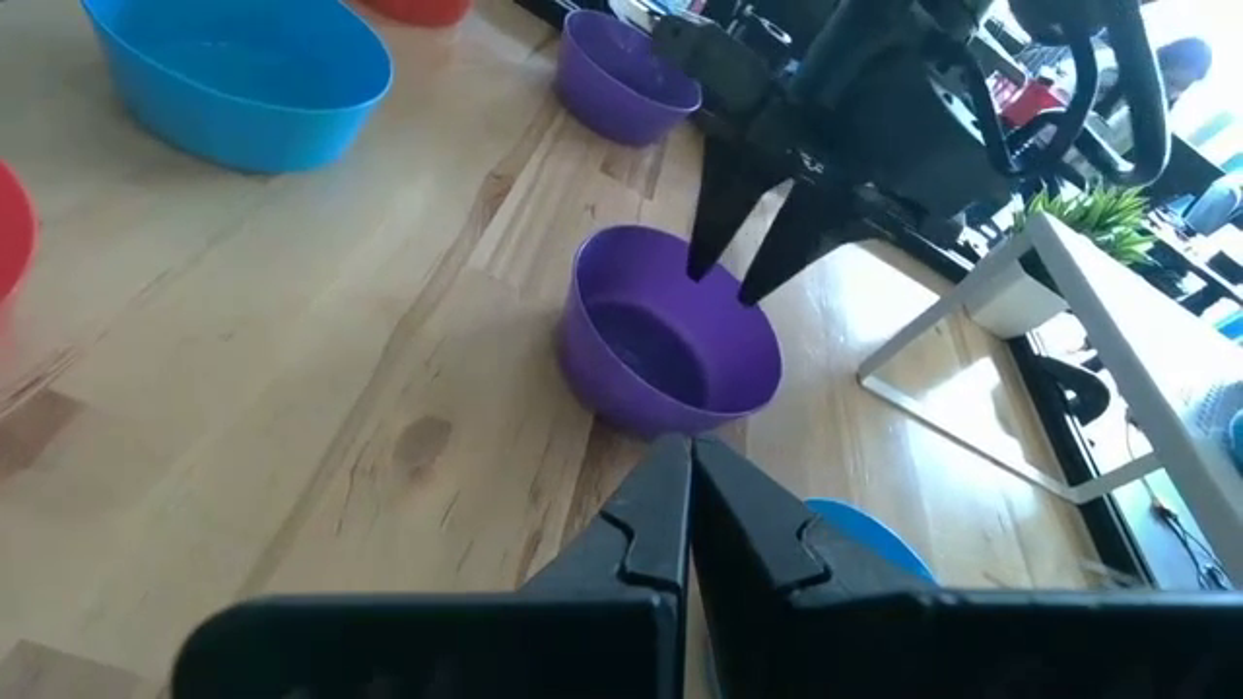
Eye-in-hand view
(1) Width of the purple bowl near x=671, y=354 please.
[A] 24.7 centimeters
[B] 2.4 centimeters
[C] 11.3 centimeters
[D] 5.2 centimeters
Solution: C
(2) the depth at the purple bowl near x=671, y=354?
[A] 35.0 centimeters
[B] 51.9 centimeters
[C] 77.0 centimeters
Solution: A
